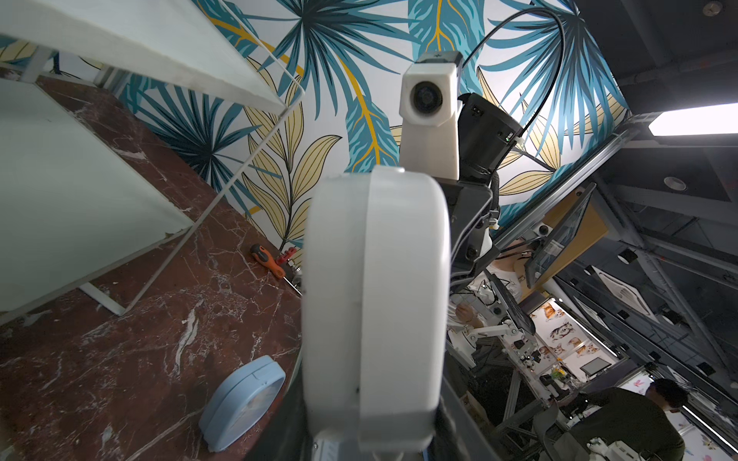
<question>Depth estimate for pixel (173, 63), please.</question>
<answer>4.4 inches.</answer>
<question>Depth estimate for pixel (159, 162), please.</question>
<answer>23.6 inches.</answer>
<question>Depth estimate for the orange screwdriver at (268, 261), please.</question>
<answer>24.7 inches.</answer>
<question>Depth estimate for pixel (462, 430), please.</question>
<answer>2.5 inches.</answer>
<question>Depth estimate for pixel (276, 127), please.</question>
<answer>10.9 inches.</answer>
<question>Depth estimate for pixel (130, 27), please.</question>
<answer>3.9 inches.</answer>
